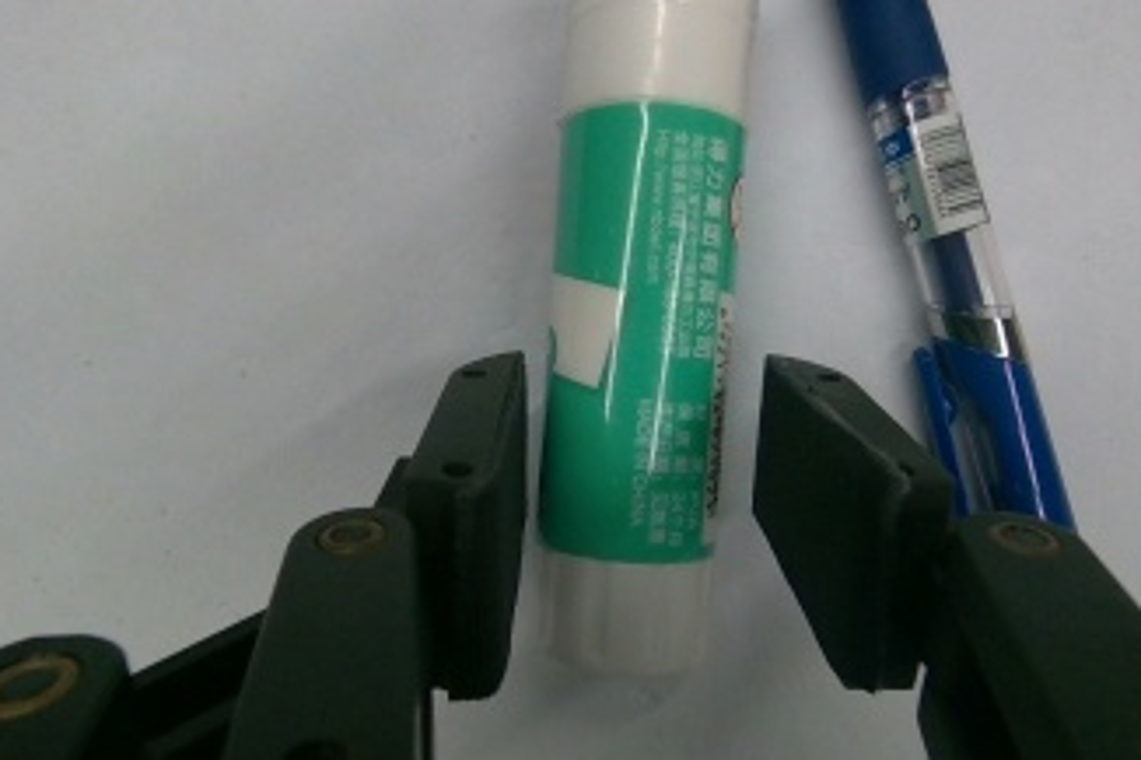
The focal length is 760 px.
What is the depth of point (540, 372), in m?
0.121
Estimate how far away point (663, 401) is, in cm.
9.7
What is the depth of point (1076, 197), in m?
0.118
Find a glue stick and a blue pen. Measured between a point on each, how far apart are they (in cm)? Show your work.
Glue stick: at (659, 40), depth ~ 9.5 cm
Blue pen: at (985, 415), depth ~ 11.0 cm
Gap across the image ~ 6.8 cm
Depth gap = 11.0 - 9.5 = 1.5 cm
Distance = sqrt(gap across the image**2 + depth gap**2) = sqrt(6.8**2 + 1.5**2) = 7.0 cm
